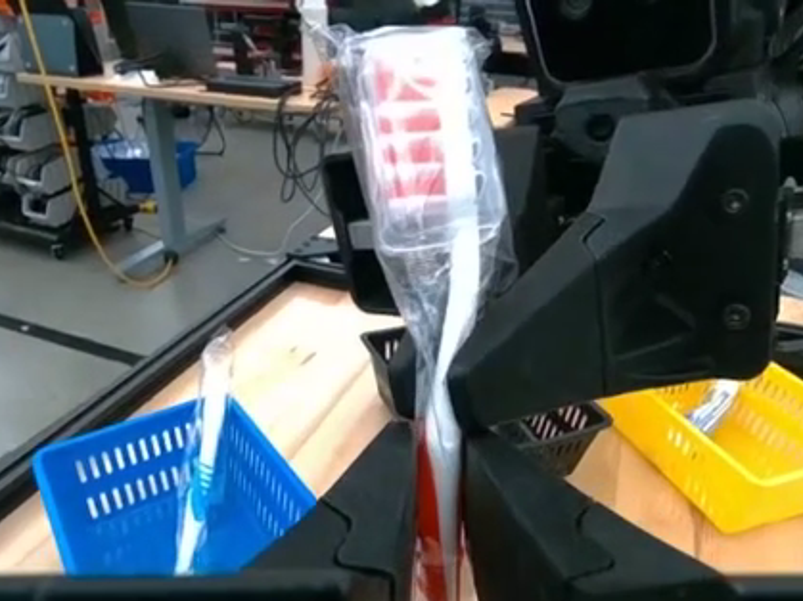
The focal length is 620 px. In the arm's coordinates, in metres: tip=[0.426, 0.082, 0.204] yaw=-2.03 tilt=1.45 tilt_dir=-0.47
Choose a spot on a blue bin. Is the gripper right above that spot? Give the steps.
Blue bin: pixel (112, 471)
Spot straight below the gripper: (439, 458)
Error right in the image ≈ -0.158 m
Error up in the image ≈ 0.195 m (measured in the arm's xy plane; from this camera angle, the point appears below the landing spot)
Image right, in the arm's axes = (cos(yaw), sin(yaw)) = (cos(-2.03), sin(-2.03)) = (-0.443, -0.896)
Image up, in the arm's axes = (-sin(yaw), cos(yaw)) = (0.896, -0.443)
Move = error right × image right + error up × image up = -0.158 × (-0.443, -0.896) + 0.195 × (0.896, -0.443) = (0.245, 0.055) m
Goal = tip + move = (0.426, 0.082) + (0.245, 0.055) = (0.671, 0.137) m
Distance to move = √(0.245² + 0.055²) = 0.251 m
Lined up (within 0.02 m)? 0.251 ≥ 0.02, so no
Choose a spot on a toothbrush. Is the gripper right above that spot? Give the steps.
Toothbrush: pixel (217, 355)
Spot straight below the gripper: (439, 458)
Error right in the image ≈ -0.104 m
Error up in the image ≈ 0.243 m
Image right, in the arm's axes = (cos(yaw), sin(yaw)) = (cos(-2.03), sin(-2.03)) = (-0.443, -0.896)
Image up, in the arm's axes = (-sin(yaw), cos(yaw)) = (0.896, -0.443)
Move = error right × image right + error up × image up = -0.104 × (-0.443, -0.896) + 0.243 × (0.896, -0.443) = (0.264, -0.014) m
Goal = tip + move = (0.426, 0.082) + (0.264, -0.014) = (0.690, 0.068) m
Distance to move = √(0.264² + (-0.014)²) = 0.264 m
Lined up (within 0.02 m)? 0.264 ≥ 0.02, so no
